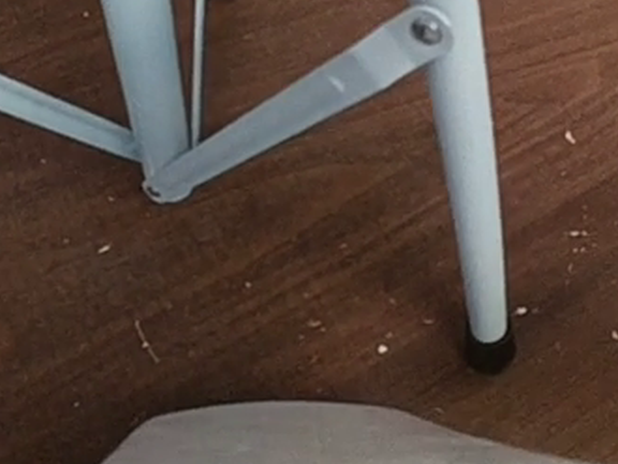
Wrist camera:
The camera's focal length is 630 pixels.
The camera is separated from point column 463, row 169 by 14.8 cm.
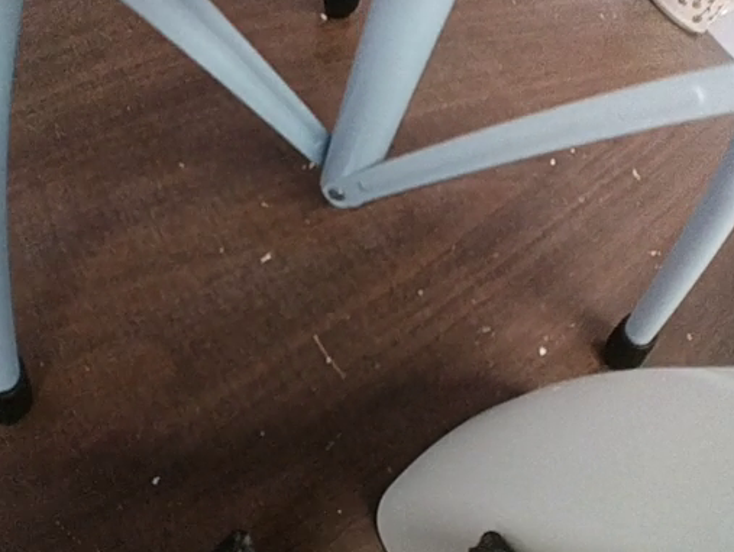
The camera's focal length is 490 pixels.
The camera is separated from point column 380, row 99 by 13.0 cm.
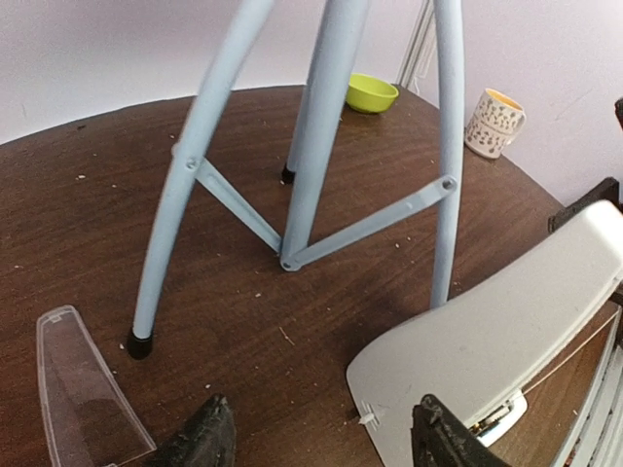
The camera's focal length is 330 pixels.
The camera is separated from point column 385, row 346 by 18.9 cm.
